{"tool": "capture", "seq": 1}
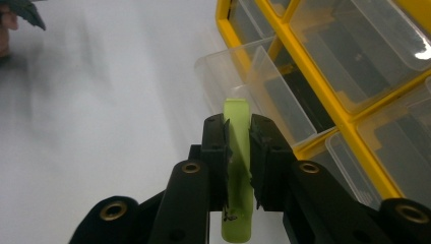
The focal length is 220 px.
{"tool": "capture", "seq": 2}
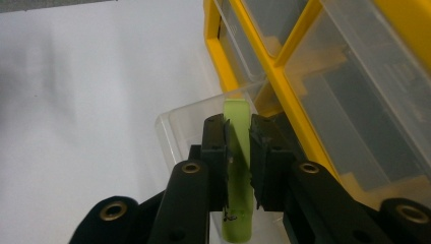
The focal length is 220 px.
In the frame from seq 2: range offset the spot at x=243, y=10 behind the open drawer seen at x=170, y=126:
3.3 cm.
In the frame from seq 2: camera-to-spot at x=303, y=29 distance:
13.9 cm.
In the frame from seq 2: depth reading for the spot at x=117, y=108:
27.5 cm.
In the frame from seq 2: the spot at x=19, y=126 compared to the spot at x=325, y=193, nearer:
The spot at x=325, y=193.
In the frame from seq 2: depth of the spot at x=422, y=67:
7.8 cm.
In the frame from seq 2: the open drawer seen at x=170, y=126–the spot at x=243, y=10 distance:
12.3 cm.
